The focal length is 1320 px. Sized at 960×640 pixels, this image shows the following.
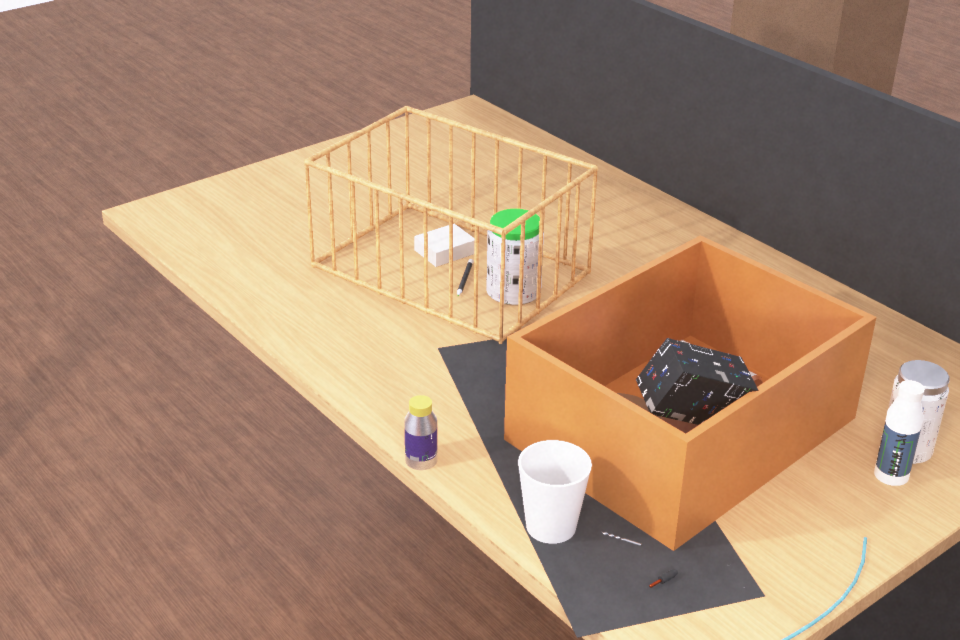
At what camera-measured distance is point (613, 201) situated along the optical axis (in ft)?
7.883

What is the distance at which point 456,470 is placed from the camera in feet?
5.769

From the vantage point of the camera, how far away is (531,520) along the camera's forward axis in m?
1.632

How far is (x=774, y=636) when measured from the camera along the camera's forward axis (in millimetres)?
1517

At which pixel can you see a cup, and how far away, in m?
(553, 502), 1.592 m

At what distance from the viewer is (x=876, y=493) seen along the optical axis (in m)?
1.731

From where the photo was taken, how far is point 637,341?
193.0 centimetres

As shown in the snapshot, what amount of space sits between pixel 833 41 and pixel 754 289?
1872 mm

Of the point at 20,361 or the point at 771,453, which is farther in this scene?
the point at 20,361

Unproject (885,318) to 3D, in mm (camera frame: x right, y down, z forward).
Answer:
(640, -2, 2086)

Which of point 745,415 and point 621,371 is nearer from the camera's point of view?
point 745,415

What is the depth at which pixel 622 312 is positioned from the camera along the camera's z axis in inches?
73.59

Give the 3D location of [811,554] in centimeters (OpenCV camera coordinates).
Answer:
(40.9, 29.0, 163.2)

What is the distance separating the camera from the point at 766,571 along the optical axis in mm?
1606

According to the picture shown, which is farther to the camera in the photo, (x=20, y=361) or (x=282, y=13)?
(x=282, y=13)

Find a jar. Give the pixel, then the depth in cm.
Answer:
[513, 257], 204.7 cm

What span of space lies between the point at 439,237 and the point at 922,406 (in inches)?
33.65

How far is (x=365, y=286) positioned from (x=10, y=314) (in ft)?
6.024

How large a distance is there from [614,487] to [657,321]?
0.356 metres
